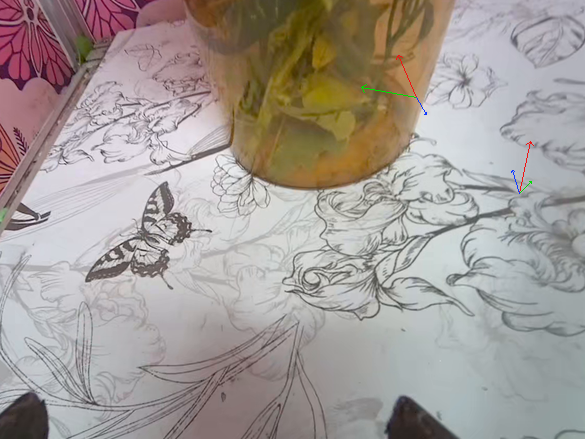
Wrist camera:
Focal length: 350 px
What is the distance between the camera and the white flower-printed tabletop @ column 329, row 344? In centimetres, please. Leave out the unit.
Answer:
19.1
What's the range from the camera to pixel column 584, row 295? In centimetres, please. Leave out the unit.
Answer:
20.2
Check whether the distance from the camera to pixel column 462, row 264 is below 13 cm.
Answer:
no
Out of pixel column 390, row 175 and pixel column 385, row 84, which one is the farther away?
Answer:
pixel column 390, row 175
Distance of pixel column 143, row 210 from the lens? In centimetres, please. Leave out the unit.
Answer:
24.9
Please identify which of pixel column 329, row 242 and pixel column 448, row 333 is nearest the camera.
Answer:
pixel column 448, row 333
